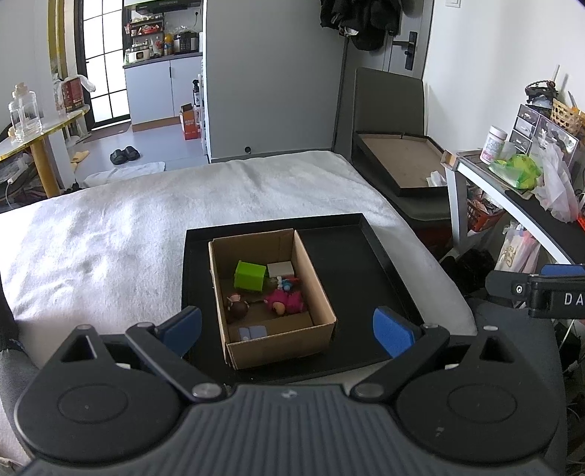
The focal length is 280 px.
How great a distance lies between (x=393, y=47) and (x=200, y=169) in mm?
1086

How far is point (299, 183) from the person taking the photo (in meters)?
0.754

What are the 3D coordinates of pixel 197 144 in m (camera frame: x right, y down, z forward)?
(-0.743, -0.737, 2.003)

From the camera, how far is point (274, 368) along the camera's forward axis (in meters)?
0.357

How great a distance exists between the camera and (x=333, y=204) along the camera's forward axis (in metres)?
0.685

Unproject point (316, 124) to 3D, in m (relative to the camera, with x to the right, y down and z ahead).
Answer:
(0.164, -0.755, 1.744)

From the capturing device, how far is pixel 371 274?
0.511 m

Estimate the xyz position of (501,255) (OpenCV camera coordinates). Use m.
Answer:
(0.615, 0.048, 0.646)

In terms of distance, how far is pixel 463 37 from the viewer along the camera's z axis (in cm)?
67.4

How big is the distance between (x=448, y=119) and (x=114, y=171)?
1.974 metres

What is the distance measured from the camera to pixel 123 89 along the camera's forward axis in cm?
225.8

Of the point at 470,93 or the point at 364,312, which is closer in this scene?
the point at 364,312

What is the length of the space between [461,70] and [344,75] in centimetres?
94.4

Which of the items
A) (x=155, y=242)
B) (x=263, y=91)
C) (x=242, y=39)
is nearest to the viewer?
(x=155, y=242)

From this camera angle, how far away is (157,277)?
1.524 ft

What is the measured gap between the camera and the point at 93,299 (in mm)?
408

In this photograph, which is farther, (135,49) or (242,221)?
(135,49)

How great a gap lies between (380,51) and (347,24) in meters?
0.225

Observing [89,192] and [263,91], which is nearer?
[89,192]

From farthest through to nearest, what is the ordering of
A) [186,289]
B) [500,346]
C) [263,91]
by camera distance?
[263,91] → [186,289] → [500,346]

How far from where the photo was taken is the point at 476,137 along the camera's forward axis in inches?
31.44

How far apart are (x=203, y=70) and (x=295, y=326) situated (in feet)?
5.113

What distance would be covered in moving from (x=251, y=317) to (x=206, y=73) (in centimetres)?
143.5
